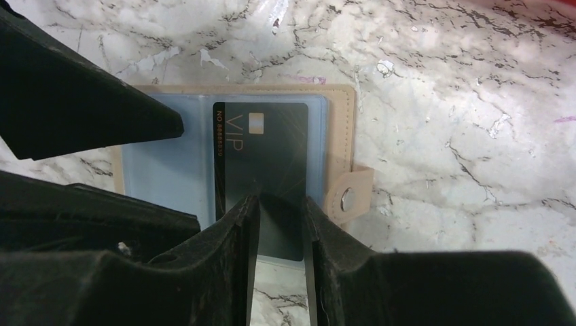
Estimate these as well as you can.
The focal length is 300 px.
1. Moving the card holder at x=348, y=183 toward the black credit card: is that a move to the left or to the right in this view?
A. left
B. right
A
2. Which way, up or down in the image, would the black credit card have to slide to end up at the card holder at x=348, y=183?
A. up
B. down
B
